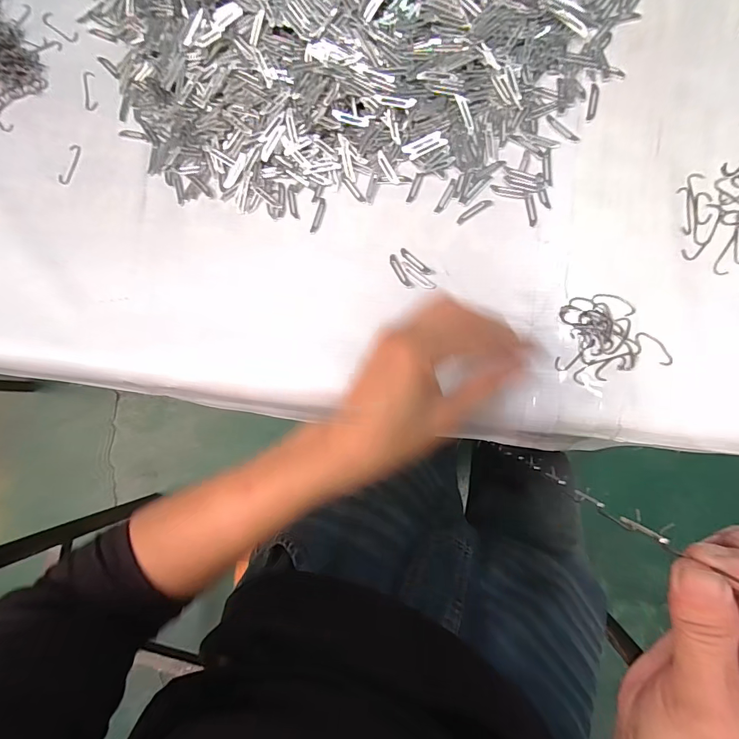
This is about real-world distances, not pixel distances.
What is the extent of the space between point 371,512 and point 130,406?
108.9 cm

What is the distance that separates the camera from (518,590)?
1.246ft

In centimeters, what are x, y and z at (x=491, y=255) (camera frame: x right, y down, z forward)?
(10.2, -9.5, 34.2)

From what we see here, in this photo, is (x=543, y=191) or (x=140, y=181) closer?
(x=543, y=191)

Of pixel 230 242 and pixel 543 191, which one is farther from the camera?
pixel 230 242

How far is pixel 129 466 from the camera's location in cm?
119.8

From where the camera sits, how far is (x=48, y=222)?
0.389 meters

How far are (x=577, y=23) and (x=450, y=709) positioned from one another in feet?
1.761

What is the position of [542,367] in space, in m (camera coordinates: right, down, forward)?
(0.139, -0.002, 0.330)

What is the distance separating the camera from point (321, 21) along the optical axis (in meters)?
0.333

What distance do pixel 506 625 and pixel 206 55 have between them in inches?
21.81

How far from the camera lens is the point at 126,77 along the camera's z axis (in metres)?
0.388

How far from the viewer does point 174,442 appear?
3.877ft

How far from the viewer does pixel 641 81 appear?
331mm

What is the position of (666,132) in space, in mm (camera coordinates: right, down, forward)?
(237, -189, 327)

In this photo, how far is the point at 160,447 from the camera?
118.9 cm

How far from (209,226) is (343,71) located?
175 mm

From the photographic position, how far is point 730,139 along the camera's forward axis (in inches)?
12.52

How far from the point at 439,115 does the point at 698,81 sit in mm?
204

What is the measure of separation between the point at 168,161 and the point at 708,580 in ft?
1.544

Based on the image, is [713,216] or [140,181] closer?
[713,216]
